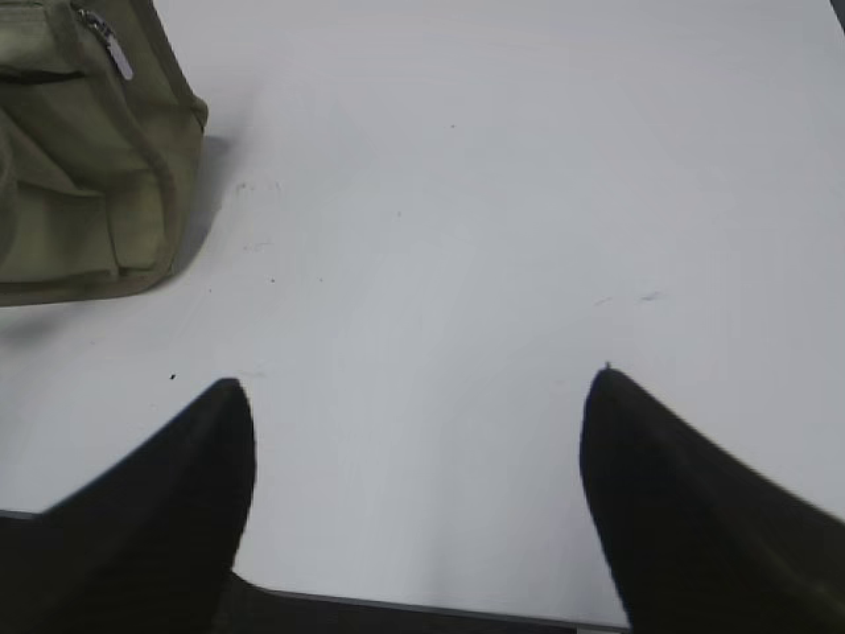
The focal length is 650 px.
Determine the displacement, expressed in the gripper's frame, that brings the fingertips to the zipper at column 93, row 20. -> left: 159 millimetres / up: 62 millimetres / forward: 261 millimetres
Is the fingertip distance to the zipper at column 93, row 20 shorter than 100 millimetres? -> no
